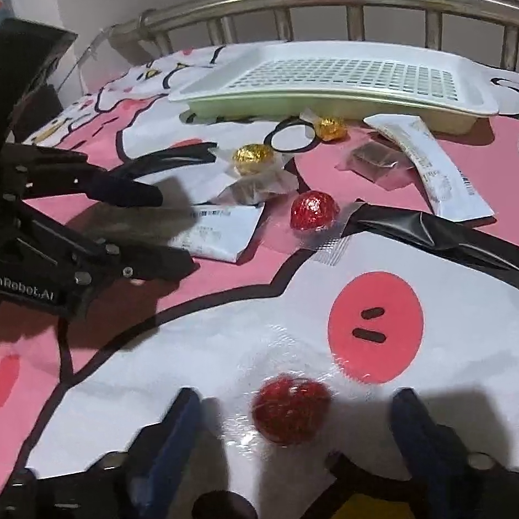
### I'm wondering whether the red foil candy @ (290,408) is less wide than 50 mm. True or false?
True.

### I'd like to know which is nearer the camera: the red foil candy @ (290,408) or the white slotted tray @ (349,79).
The red foil candy.

